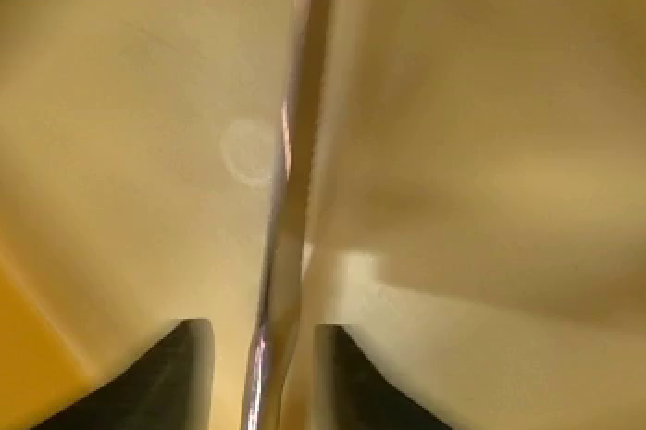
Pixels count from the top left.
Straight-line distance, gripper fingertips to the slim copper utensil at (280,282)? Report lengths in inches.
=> 1.1 inches
